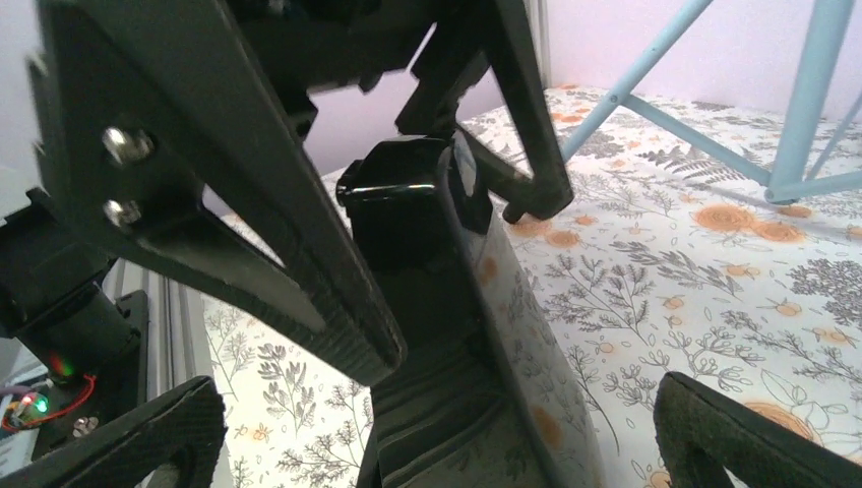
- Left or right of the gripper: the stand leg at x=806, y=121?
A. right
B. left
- A.
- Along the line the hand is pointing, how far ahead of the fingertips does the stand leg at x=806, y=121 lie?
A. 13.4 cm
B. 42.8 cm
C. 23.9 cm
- C.
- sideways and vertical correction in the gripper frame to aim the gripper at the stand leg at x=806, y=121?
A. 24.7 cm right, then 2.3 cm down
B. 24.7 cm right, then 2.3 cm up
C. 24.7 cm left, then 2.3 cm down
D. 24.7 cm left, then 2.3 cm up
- B.
